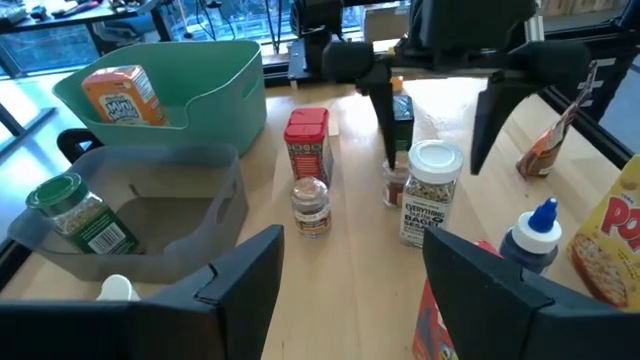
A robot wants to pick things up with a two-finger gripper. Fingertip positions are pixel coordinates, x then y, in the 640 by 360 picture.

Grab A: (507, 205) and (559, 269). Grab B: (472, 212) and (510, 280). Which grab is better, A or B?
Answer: A

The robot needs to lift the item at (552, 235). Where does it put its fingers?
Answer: [[498, 219], [574, 253]]

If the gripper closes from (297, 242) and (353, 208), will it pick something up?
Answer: No

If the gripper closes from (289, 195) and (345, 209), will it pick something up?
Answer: Yes

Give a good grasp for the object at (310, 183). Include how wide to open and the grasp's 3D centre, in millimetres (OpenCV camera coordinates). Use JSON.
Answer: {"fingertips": [[284, 214], [339, 204]], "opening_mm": 60, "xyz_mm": [-12, 28, 351]}

